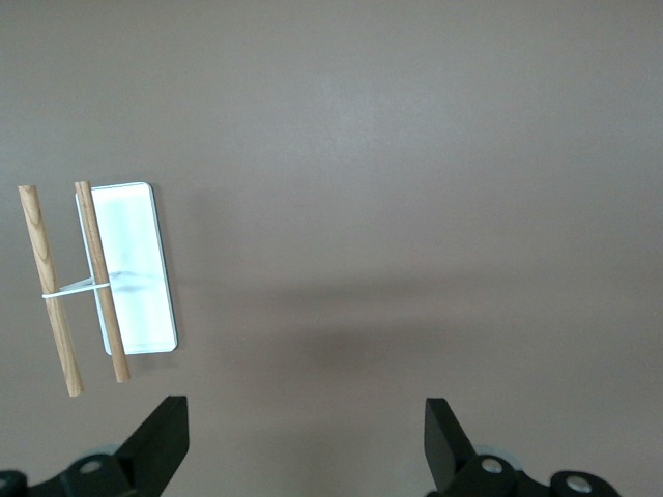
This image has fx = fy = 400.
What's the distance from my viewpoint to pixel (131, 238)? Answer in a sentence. The camera is 54.7 centimetres from pixel (131, 238).
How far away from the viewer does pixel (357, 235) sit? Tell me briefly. 52.9 centimetres, roughly.
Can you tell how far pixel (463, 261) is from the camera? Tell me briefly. Approximately 52.6 centimetres.
